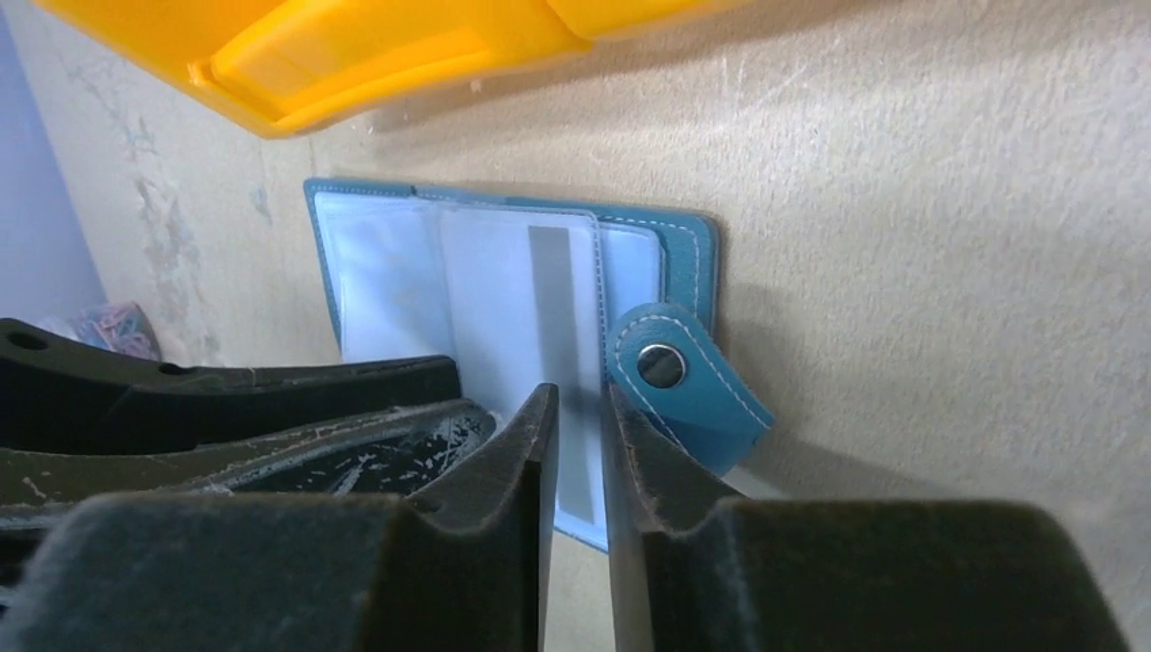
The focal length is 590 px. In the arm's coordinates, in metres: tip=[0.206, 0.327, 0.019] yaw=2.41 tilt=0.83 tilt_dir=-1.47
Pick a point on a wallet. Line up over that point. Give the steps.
Wallet: at (553, 291)
Going straight down, the gripper lands at: (591, 389)
Error right in the picture ≈ -0.012 m
Error up in the picture ≈ 0.024 m
Picture right, in the arm's axes = (cos(yaw), sin(yaw)) = (cos(2.41), sin(2.41)) = (-0.744, 0.668)
Picture up, in the arm's axes = (-sin(yaw), cos(yaw)) = (-0.668, -0.744)
Move = error right × picture right + error up × picture up = -0.012 × (-0.744, 0.668) + 0.024 × (-0.668, -0.744) = (-0.007, -0.026) m
New position = tip + move = (0.206, 0.327) + (-0.007, -0.026) = (0.199, 0.301) m
Distance to move = √((-0.007)² + (-0.026)²) = 0.027 m
Already lined up (within 0.02 m)? 0.027 ≥ 0.02, so no
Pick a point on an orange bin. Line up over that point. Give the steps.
Orange bin: at (289, 64)
Going straight down, the gripper lands at: (591, 389)
Error right in the picture ≈ -0.060 m
Error up in the picture ≈ 0.077 m
Picture right, in the arm's axes = (cos(yaw), sin(yaw)) = (cos(2.41), sin(2.41)) = (-0.744, 0.668)
Picture up, in the arm's axes = (-sin(yaw), cos(yaw)) = (-0.668, -0.744)
Move = error right × picture right + error up × picture up = -0.060 × (-0.744, 0.668) + 0.077 × (-0.668, -0.744) = (-0.007, -0.097) m
New position = tip + move = (0.206, 0.327) + (-0.007, -0.097) = (0.199, 0.230) m
Distance to move = √((-0.007)² + (-0.097)²) = 0.097 m
Already lined up (within 0.02 m)? 0.097 ≥ 0.02, so no
